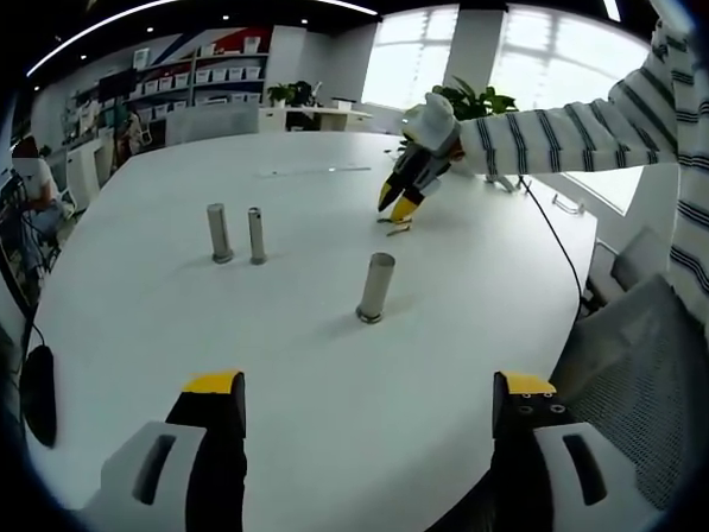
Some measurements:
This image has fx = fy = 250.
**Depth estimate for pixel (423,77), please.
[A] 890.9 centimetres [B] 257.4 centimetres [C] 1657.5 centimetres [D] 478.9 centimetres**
[B] 257.4 centimetres

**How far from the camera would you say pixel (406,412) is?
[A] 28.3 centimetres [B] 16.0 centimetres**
[B] 16.0 centimetres

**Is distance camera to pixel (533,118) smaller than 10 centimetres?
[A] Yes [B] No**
[B] No

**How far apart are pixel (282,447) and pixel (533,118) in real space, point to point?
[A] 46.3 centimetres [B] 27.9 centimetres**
[A] 46.3 centimetres

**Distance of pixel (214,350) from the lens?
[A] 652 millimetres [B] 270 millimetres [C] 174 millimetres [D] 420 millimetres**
[C] 174 millimetres

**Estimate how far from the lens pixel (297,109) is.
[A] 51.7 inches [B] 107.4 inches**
[B] 107.4 inches

